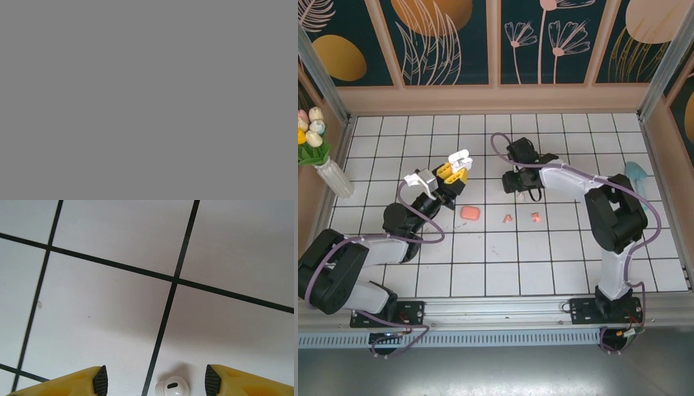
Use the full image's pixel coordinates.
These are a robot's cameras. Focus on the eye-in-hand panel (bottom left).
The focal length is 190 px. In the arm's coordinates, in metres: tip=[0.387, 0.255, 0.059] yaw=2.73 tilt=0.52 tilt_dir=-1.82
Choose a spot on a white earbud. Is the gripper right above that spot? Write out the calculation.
White earbud: pixel (171, 388)
Spot straight below the gripper: (161, 355)
Error right in the picture ≈ 0.007 m
Error up in the picture ≈ -0.021 m
Picture right, in the arm's axes = (cos(yaw), sin(yaw)) = (cos(2.73), sin(2.73)) = (-0.916, 0.400)
Picture up, in the arm's axes = (-sin(yaw), cos(yaw)) = (-0.400, -0.916)
Move = error right × picture right + error up × picture up = 0.007 × (-0.916, 0.400) + (-0.021) × (-0.400, -0.916) = (0.002, 0.022) m
Goal = tip + move = (0.387, 0.255) + (0.002, 0.022) = (0.389, 0.277) m
Distance to move = √(0.002² + 0.022²) = 0.022 m
Lined up (within 0.02 m)? 0.022 ≥ 0.02, so no
